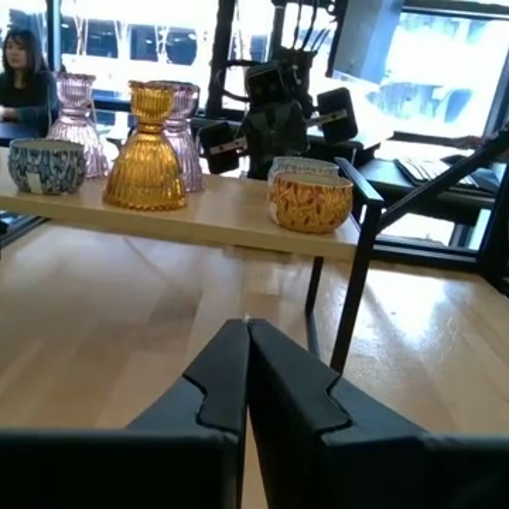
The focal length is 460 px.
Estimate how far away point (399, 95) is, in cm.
332.1
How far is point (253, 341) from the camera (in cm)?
9.0
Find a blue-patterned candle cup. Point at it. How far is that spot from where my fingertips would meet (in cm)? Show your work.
Where the fingertips would meet: at (243, 339), depth ~ 11.0 cm
Blue-patterned candle cup: at (47, 163), depth ~ 35.0 cm
Ahead = object depth - fingertip depth = 35.0 - 11.0 = 24.0 cm
Right of the fingertips ~ -12.8 cm
Down from the fingertips ~ -9.3 cm
Total distance = sqrt(ahead**2 + right**2 + down**2) = sqrt(24.0**2 + (-12.8)**2 + (-9.3)**2) = 28.7 cm
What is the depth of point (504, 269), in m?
0.711
